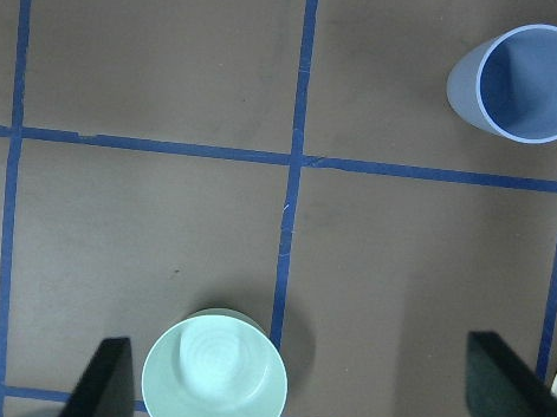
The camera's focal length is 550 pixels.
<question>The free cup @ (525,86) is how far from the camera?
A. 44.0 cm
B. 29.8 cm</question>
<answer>A</answer>
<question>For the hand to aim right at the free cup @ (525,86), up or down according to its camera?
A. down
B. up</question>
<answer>B</answer>
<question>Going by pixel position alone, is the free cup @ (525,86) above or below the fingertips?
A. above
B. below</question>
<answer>A</answer>
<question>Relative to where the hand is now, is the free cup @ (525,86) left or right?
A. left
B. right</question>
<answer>B</answer>
